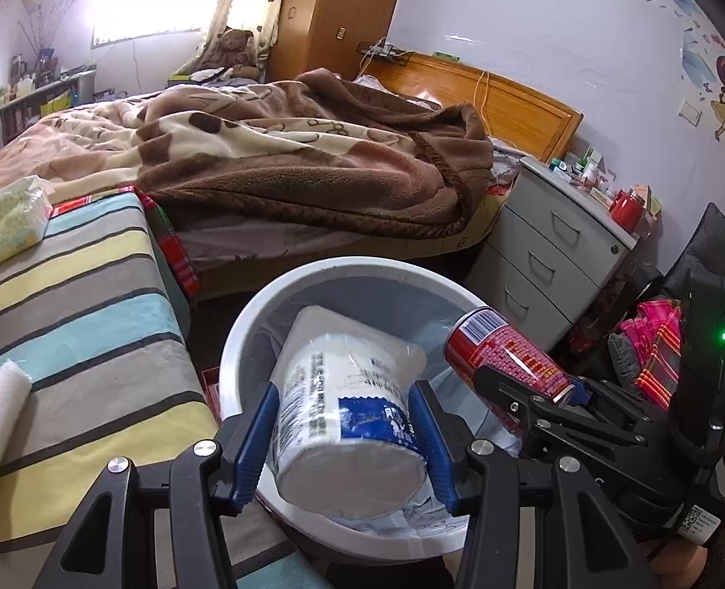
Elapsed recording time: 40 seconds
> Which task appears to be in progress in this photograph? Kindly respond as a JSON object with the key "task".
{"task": "placing empty containers into a waste bin"}
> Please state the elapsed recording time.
The elapsed recording time is 40 seconds.
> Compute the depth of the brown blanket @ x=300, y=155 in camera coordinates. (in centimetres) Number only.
59.9
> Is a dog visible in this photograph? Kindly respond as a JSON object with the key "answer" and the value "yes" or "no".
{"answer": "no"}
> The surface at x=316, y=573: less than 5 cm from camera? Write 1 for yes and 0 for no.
0
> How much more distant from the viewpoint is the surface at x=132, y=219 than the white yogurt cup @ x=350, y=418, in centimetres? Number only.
17.2
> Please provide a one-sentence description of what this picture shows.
In a bedroom with an unmade bed and a grey drawer cabinet, black grippers hold a white container and a red can over a round white bin.
